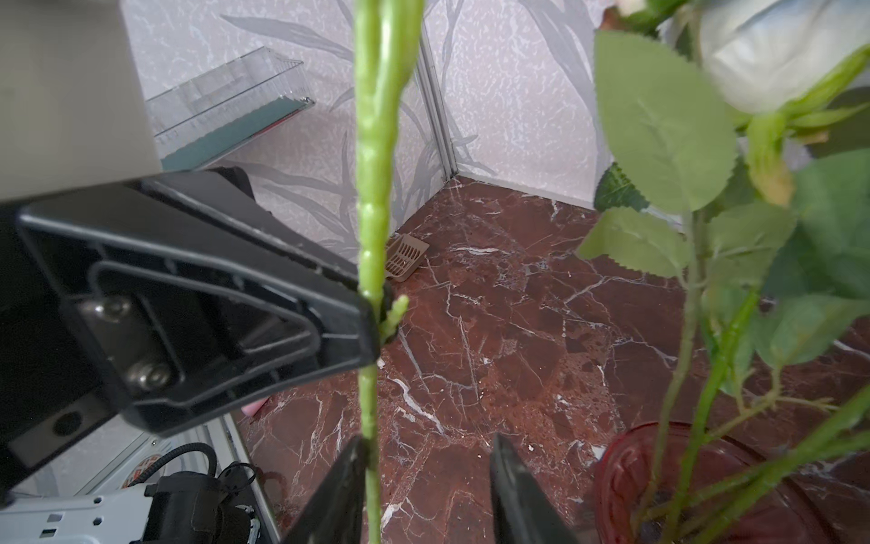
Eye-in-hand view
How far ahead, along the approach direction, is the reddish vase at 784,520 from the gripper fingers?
2.1 centimeters

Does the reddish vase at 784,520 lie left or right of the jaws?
right

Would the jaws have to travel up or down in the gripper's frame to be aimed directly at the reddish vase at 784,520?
down

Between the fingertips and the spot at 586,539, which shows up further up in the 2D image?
the fingertips

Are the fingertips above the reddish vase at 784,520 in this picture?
yes

